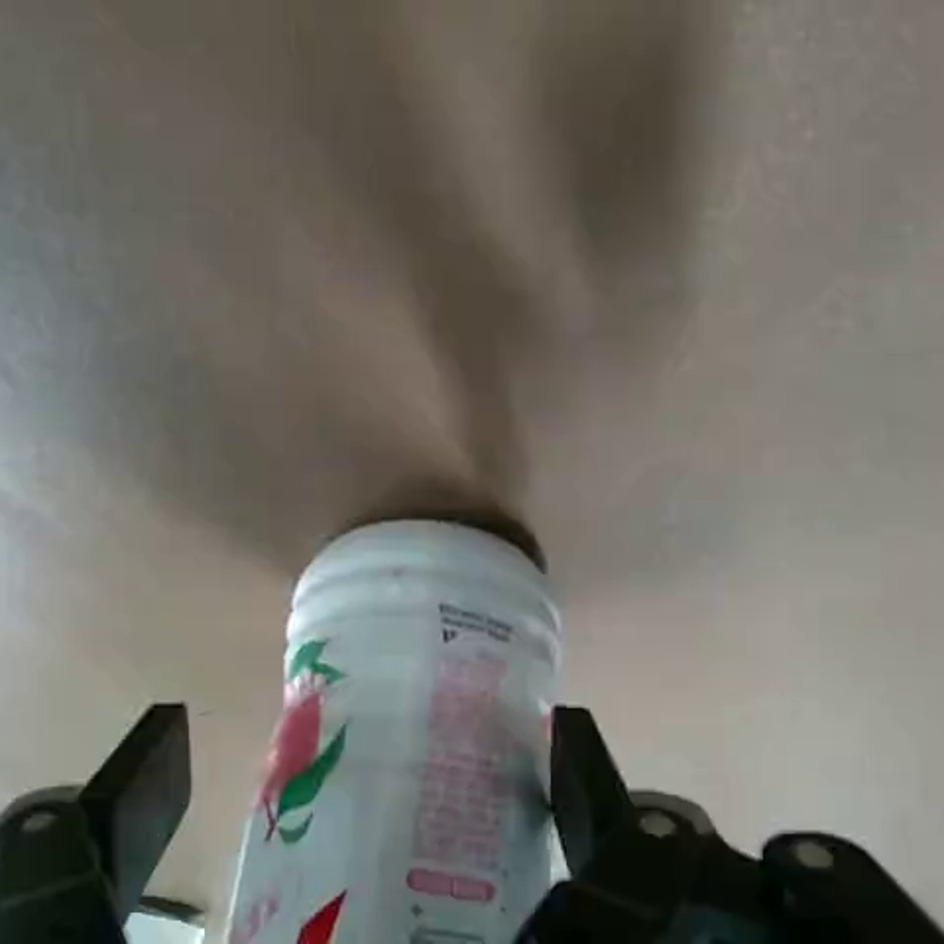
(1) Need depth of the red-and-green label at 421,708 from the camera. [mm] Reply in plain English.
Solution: The red-and-green label at 421,708 is at a depth of 141 millimeters.
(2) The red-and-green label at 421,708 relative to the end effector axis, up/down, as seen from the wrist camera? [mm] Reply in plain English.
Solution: In the gripper's frame, the red-and-green label at 421,708's up/down displacement from the approach line is 11 millimeters up.
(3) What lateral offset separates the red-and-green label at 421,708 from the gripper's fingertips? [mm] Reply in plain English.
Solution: The left-right offset of the red-and-green label at 421,708 with respect to the end effector is 10 millimeters right.
